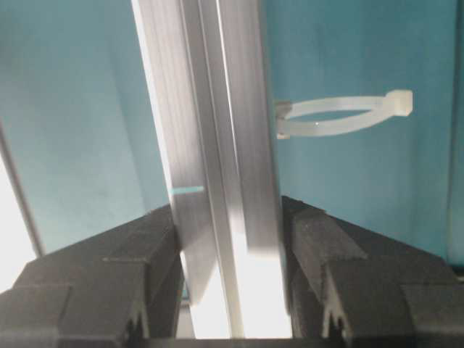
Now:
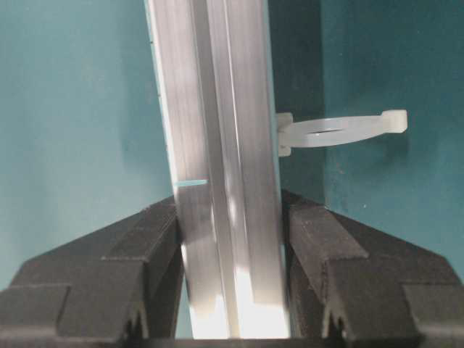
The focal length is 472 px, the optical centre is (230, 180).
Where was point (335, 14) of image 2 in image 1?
out of view
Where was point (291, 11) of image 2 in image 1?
out of view
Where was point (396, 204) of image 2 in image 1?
[346, 63]
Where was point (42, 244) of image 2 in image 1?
hidden
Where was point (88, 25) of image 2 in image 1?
out of view
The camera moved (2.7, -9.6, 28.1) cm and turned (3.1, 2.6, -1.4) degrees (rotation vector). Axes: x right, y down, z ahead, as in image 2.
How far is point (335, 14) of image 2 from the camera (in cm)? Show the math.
In image 1: out of view, so can't triangulate
Depth by eye ~ 16.7 cm
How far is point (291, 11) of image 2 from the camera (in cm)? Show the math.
In image 1: out of view, so can't triangulate
Depth by eye ~ 16.7 cm
